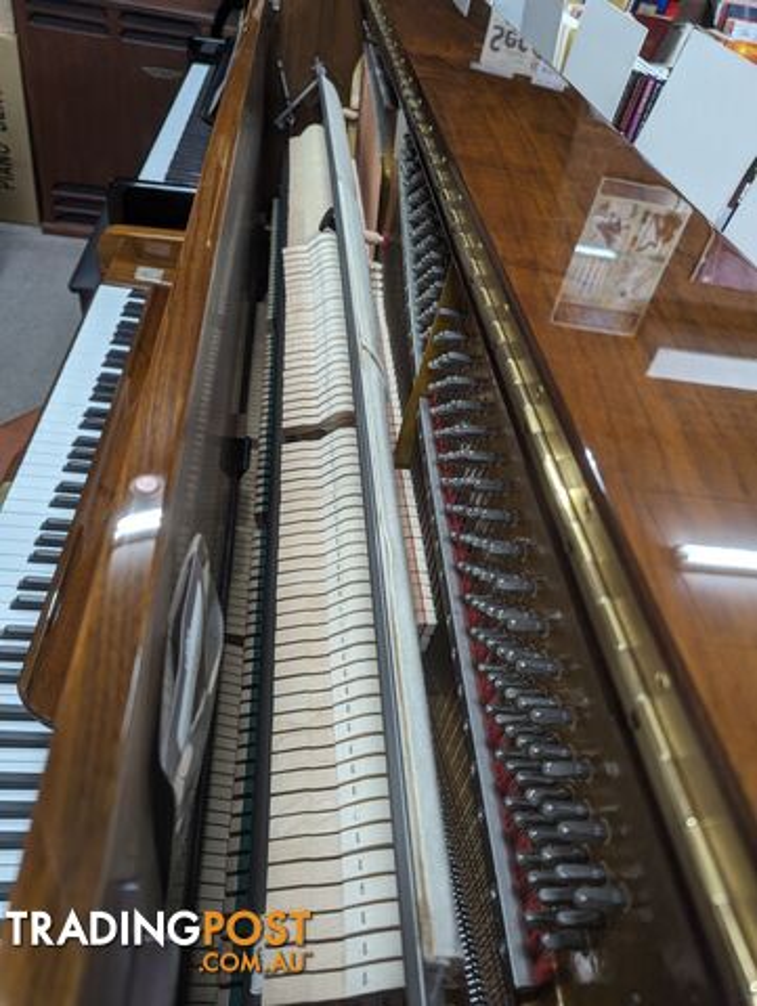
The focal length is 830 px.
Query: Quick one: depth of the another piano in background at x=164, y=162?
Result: approx. 228 centimeters
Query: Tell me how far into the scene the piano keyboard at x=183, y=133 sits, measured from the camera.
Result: approx. 243 centimeters
